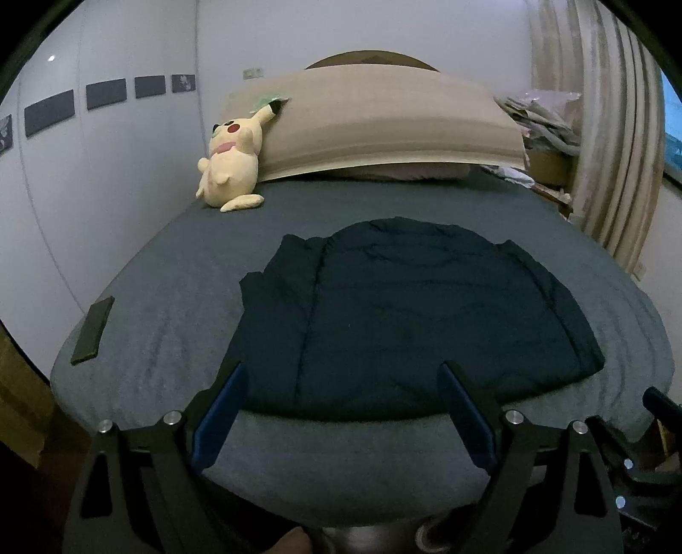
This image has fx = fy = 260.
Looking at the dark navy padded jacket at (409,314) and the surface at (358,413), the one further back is the dark navy padded jacket at (409,314).
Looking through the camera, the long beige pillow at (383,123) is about 673 mm away.
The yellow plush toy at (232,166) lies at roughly 594 mm from the camera.
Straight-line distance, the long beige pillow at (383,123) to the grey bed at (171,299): 731 mm.
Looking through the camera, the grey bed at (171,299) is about 361 mm away.
